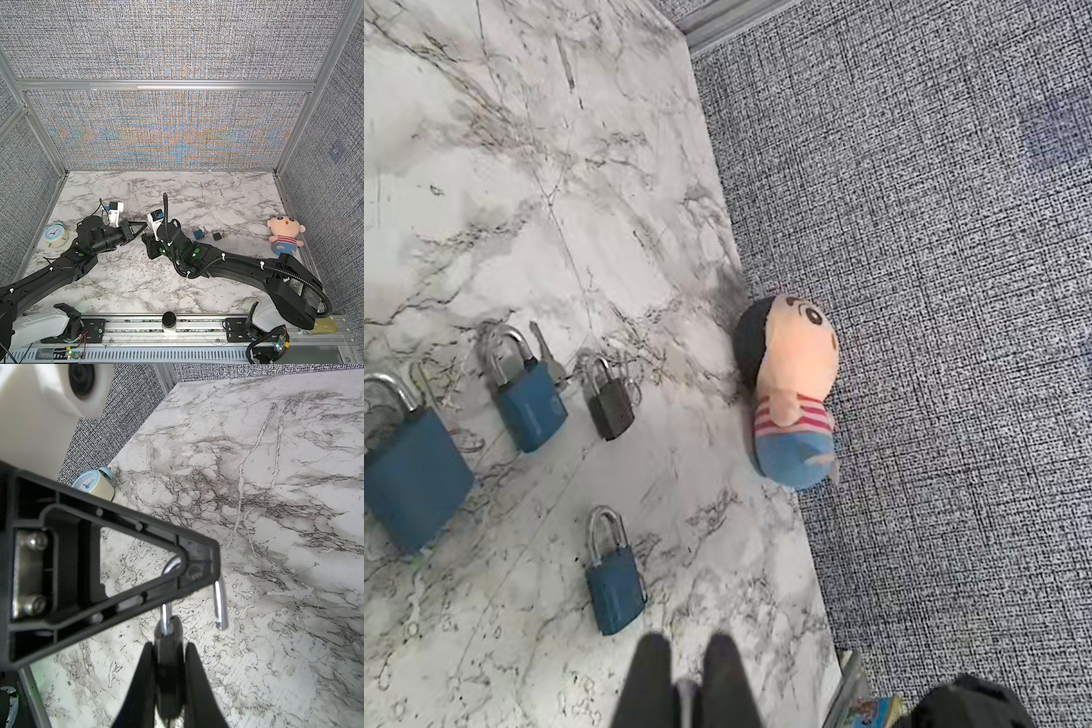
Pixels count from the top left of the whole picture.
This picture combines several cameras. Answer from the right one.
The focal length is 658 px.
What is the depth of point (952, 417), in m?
0.71
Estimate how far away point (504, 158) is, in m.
0.41
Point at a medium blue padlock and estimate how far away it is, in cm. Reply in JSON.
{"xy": [528, 408], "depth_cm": 34.7}
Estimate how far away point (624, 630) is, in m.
0.39
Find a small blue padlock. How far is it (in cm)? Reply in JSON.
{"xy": [615, 588], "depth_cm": 37.0}
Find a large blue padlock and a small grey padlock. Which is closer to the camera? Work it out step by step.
Large blue padlock: pixel (414, 472), depth ≈ 27.1 cm
Small grey padlock: pixel (612, 408), depth ≈ 42.3 cm
Comparison: 27.1 < 42.3
Closer: large blue padlock
